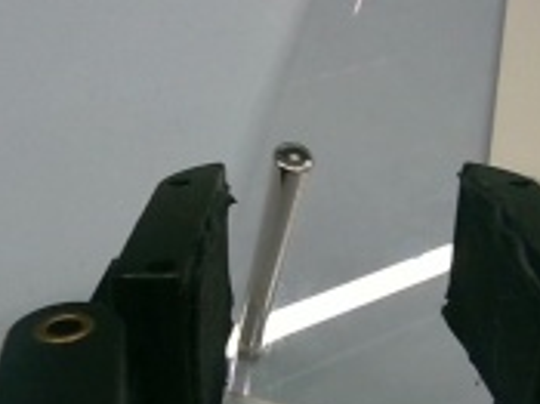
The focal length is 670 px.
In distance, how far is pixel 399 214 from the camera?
182 millimetres

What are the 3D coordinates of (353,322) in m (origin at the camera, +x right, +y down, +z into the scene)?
(0.020, 0.029, 0.160)

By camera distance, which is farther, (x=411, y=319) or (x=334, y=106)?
(x=334, y=106)

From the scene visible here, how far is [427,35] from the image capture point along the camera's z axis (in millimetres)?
233

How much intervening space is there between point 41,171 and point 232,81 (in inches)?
2.51

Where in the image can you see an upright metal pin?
(273,245)

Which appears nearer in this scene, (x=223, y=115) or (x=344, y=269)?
(x=344, y=269)

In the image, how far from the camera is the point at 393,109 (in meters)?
0.208

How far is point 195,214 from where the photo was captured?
9.4cm

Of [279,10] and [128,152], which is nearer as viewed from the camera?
[128,152]

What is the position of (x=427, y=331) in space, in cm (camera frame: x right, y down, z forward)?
(3.9, 3.2, 16.0)

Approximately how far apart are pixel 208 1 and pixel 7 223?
106mm

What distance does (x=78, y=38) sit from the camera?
21.3cm

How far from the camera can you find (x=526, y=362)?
0.274 feet

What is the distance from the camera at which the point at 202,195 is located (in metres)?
0.099

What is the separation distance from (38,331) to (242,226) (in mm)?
102

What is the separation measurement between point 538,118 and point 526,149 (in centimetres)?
1.6

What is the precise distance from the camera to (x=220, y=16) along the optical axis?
0.227 m
